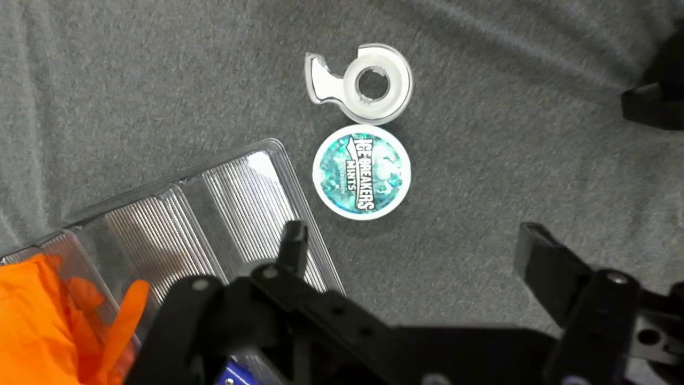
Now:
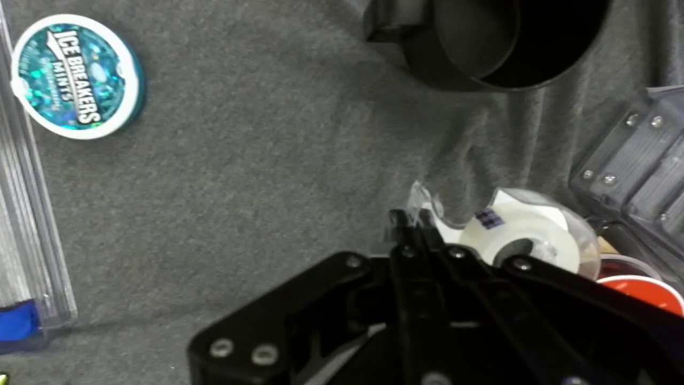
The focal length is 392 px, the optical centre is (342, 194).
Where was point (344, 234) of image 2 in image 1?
hidden
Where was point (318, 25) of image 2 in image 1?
[555, 101]
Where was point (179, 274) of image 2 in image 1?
hidden
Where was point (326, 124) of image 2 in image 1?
[572, 184]
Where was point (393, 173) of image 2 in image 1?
[649, 213]
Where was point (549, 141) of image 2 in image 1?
out of view
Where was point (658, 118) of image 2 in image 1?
out of view
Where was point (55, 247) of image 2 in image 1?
hidden
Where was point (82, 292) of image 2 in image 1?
hidden
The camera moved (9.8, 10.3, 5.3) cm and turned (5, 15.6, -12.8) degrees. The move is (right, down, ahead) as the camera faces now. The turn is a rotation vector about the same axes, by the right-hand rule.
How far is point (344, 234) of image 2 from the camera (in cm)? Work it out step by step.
Same point in image 1: hidden, so can't triangulate
Depth ≈ 31.1 cm
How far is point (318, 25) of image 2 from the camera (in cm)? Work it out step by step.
Same point in image 1: (555, 101)
Lens distortion: small
With the camera's turn undone = (555, 101) rotated by (-5, -15.6, 12.8) degrees = (441, 177)
Disparity in y = 177 − 25 = 152 px
Pixels from centre = 177 − 194 = -17 px
Depth = (focal length × move down − pixels from centre × move ahead) ÷ disparity = (392 × 10.3 − (-17) × 5.3) ÷ 152 = (4037.6 − (-90.1)) ÷ 152 = 4127.7 ÷ 152 = 27.2 cm
